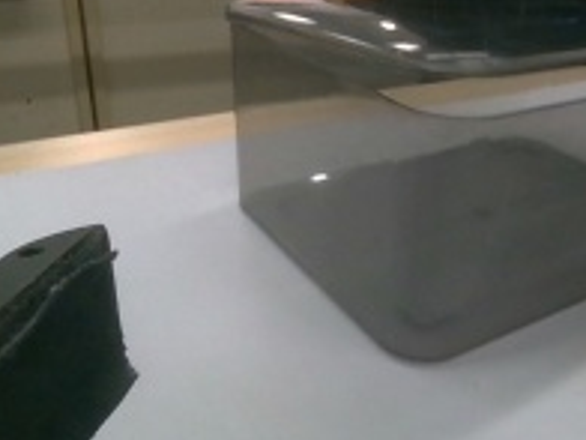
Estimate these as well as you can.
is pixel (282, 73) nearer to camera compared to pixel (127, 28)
yes
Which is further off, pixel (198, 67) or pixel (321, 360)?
pixel (198, 67)
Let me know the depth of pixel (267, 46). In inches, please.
10.7
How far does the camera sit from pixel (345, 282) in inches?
10.3
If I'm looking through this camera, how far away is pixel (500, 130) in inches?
7.7
